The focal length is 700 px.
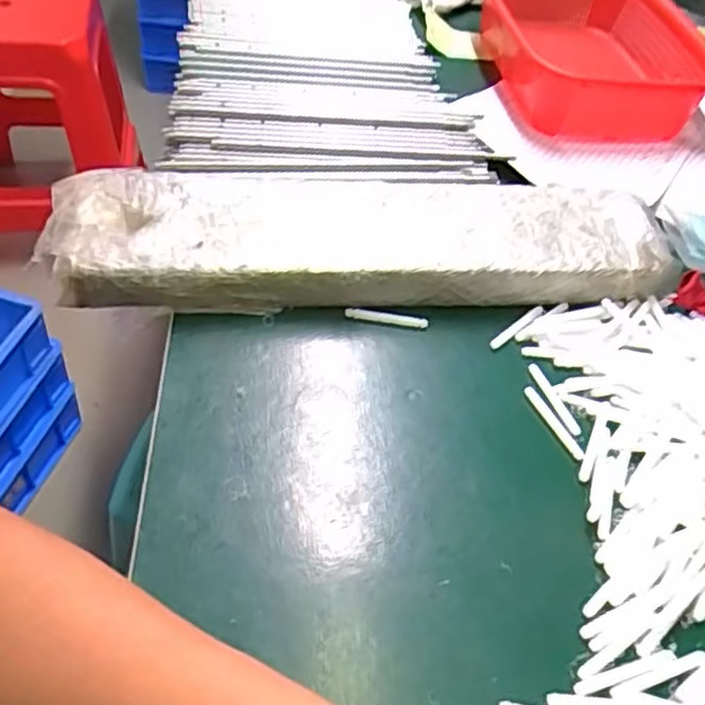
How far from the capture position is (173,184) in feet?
1.679

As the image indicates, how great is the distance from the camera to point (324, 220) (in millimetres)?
511

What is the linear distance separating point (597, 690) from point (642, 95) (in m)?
0.537

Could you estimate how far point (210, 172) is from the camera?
0.533 meters

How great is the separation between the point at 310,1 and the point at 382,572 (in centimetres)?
71.8

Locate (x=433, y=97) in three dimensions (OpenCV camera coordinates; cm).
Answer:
(8.0, -25.4, 70.1)

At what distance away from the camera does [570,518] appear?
41.5 centimetres

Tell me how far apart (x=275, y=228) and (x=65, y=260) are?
5.60 inches

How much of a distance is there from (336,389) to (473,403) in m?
0.093

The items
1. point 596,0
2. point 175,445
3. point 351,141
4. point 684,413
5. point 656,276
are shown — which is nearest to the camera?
point 175,445

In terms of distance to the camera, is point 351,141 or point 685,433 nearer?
point 685,433

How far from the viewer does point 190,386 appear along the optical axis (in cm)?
44.7

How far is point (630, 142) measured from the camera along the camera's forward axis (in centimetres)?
70.3

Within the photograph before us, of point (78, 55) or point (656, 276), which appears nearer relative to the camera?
point (656, 276)

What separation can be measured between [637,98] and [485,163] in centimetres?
18.8

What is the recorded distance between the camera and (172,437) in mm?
423

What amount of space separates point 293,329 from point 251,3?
520 millimetres

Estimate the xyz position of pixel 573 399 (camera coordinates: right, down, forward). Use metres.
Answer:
(0.149, 0.031, 0.475)

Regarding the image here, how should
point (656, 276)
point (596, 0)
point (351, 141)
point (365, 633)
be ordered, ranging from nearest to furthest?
point (365, 633) < point (656, 276) < point (351, 141) < point (596, 0)

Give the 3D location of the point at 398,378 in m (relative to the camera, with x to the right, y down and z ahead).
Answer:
(0.031, 0.018, 0.472)

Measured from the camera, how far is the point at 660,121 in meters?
0.694

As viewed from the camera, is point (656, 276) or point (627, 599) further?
point (656, 276)

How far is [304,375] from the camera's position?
464 millimetres
